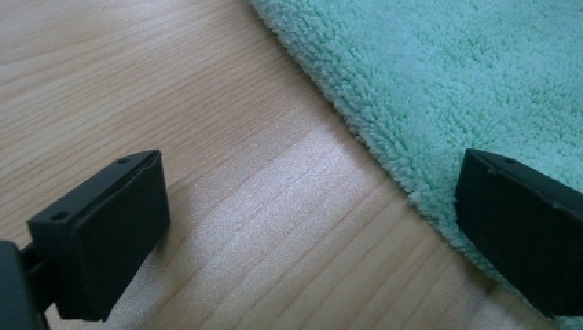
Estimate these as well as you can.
Prompt: Does pixel (135, 24) appear closer to the camera than the towel at pixel (440, 83) in this picture? Format: JSON
Response: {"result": false}

Prompt: Checking: how far is pixel (208, 30) from my camera right now, in m? Format: JSON
Response: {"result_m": 0.129}

Prompt: Tell me how far into the scene pixel (162, 267) sits, measured from the camera. In m, please. Format: JSON
Response: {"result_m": 0.090}

Prompt: Please tell me the depth of pixel (323, 182) as seen from the camera. In m, please. Format: JSON
Response: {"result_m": 0.102}

Prompt: Next, the distance between pixel (208, 30) and the towel at pixel (440, 83). In m, please. Format: JSON
Response: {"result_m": 0.096}

Prompt: From the camera, how far is pixel (480, 316), in m? Format: JSON
Response: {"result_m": 0.086}

Prompt: What distance separates pixel (373, 289) from the camera, in m? Format: JSON
Response: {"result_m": 0.089}

